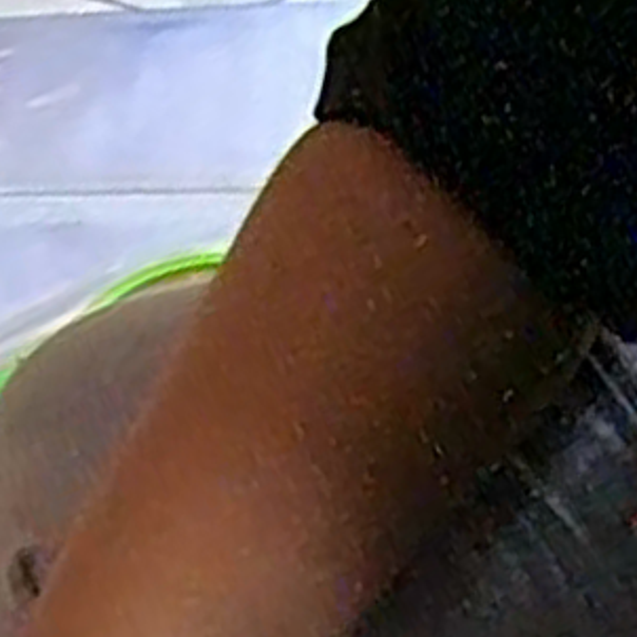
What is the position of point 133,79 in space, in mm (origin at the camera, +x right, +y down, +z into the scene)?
(-103, -134, 798)

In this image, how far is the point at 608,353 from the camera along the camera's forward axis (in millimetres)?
372

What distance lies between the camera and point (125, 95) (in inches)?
31.05

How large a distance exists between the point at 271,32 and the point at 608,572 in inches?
20.40

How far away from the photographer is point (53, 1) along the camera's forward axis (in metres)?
0.858

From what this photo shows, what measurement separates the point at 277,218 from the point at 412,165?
0.036 metres

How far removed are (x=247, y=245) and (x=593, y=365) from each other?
3.75 inches

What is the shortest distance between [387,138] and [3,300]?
357mm

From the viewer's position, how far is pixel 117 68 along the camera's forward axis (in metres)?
0.804

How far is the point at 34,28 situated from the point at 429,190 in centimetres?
52.5

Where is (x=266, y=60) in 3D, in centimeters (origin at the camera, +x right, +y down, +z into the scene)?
(-2.9, -14.6, 80.3)

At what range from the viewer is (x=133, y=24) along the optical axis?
0.832m

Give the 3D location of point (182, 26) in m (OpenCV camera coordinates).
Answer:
(-0.079, -0.170, 0.830)

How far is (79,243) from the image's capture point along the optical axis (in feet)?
2.303

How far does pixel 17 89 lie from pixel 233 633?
582 mm

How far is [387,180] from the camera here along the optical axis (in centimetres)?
35.9

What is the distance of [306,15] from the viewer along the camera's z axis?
0.827 metres

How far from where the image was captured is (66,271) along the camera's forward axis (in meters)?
0.684
